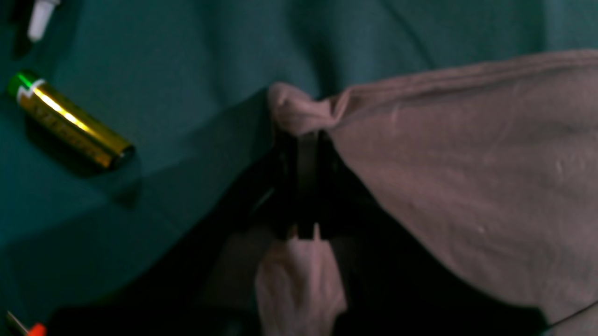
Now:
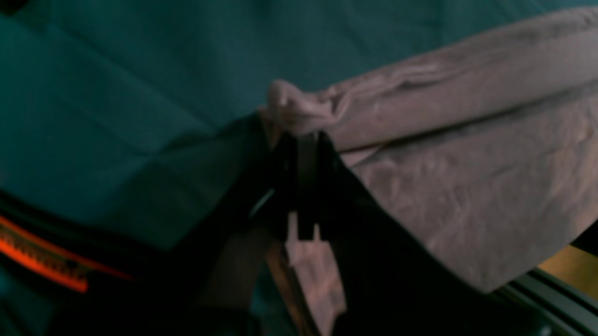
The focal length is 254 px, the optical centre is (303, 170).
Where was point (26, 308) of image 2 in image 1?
out of view
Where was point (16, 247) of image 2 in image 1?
out of view
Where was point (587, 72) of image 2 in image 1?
out of view
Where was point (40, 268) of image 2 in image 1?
out of view
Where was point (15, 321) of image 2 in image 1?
out of view
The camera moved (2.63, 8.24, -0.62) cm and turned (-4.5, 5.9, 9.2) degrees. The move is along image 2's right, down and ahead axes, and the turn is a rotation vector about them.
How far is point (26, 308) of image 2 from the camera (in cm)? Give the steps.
In image 1: out of view, so can't triangulate
Depth ~ 13.5 cm
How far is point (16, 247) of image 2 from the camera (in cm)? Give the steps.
In image 1: out of view, so can't triangulate
Depth ~ 11.8 cm
